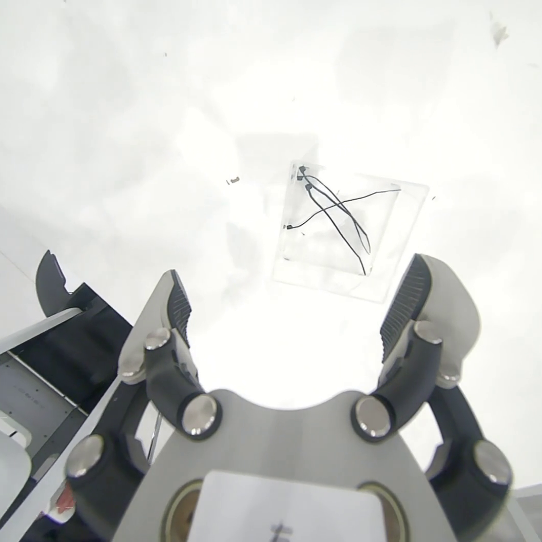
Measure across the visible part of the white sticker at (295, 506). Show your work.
Physical size: about 3.5 cm
Endpoints: (197, 506), (381, 506)
Apparent size = 381 - 197 = 184 px
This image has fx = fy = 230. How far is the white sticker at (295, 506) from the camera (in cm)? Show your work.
Depth = focal length * physical size / apparent size = 230 * 3.5 / 184 = 4.4 cm
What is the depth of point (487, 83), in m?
0.16
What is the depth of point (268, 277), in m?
0.23
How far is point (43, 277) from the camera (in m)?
0.67
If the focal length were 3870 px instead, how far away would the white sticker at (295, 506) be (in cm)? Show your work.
Depth = focal length * physical size / apparent size = 3870 * 3.5 / 184 = 73.6 cm
